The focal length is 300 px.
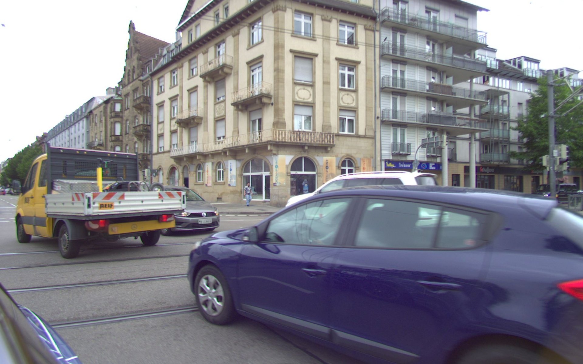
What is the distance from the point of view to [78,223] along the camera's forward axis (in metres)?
5.91

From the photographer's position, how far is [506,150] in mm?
37939

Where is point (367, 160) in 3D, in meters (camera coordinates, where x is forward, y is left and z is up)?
(25.04, -6.65, 1.61)

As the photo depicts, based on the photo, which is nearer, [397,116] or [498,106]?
[397,116]

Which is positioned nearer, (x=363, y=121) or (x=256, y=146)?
(x=256, y=146)

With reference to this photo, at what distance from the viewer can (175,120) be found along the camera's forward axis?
3388 centimetres

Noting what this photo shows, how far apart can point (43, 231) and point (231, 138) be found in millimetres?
20180

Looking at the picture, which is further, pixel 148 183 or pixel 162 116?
pixel 162 116

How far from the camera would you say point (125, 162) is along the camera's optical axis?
7.99 meters

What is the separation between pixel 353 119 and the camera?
24.9 m

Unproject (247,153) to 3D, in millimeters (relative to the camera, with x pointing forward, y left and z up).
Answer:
(24813, 3273, 2156)

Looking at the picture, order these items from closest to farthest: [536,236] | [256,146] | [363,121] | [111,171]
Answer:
[536,236] → [111,171] → [256,146] → [363,121]

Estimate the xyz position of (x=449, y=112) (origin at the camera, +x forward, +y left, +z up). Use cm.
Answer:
(2828, -1518, 621)

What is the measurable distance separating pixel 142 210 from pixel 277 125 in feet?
55.2

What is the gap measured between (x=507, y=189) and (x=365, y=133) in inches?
929

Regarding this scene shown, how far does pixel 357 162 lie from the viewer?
24.6 m

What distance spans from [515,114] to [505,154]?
7.00 meters

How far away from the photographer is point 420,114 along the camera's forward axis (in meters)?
27.5

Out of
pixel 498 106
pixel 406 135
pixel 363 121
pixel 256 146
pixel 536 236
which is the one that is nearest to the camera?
pixel 536 236

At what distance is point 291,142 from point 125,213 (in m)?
17.1

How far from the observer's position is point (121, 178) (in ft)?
26.1

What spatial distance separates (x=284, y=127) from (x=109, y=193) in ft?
57.4

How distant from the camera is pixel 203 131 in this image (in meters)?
29.6
